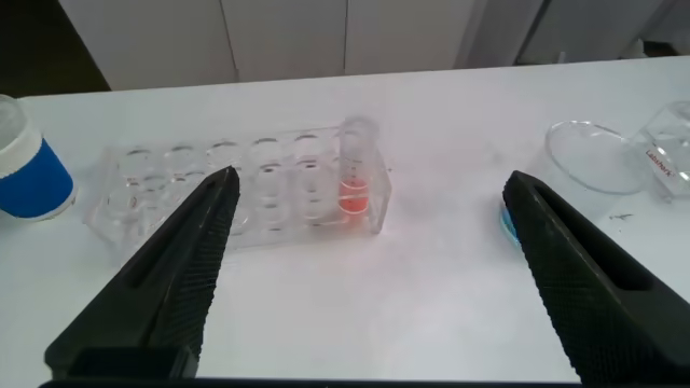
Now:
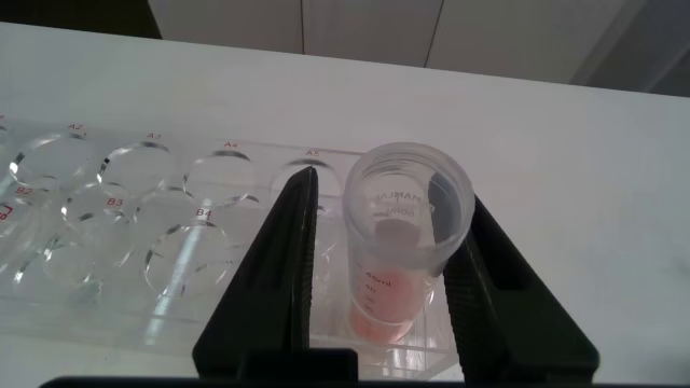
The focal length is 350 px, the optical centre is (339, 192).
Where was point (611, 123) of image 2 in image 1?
[439, 89]
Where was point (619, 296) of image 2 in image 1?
[448, 175]
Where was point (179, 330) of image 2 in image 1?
[237, 241]
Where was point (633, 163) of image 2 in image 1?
[452, 109]
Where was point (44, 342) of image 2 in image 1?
hidden
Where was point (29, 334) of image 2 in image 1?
hidden
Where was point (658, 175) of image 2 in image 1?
[464, 113]
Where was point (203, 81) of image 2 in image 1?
[190, 113]
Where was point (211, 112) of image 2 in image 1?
[205, 131]
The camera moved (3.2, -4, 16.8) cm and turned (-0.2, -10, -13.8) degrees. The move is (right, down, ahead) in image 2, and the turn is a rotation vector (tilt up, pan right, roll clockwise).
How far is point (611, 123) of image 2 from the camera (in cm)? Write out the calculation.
Same point in image 1: (439, 89)
Lens distortion: small
Corrected for the turn = (439, 89) rotated by (0.2, 10, 13.8) degrees = (533, 116)
Disparity in x = 533 − 611 = -78 px
Pixels from centre = 533 − 339 = 194 px
Depth = (focal length × move right − pixels from centre × move ahead) / disparity = (350 × 3.2 − 194 × 16.8) / (-78) = (1120 − 3259.2) / (-78) = -2139.2 / (-78) = 27.4 cm
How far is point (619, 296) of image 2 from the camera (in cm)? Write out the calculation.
Same point in image 1: (448, 175)
Lens distortion: small
Corrected for the turn = (448, 175) rotated by (0.2, 10, 13.8) degrees = (520, 209)
Disparity in x = 520 − 619 = -99 px
Pixels from centre = 520 − 339 = 181 px
Depth = (focal length × move right − pixels from centre × move ahead) / disparity = (350 × 3.2 − 181 × 16.8) / (-99) = (1120 − 3040.8) / (-99) = -1920.8 / (-99) = 19.4 cm
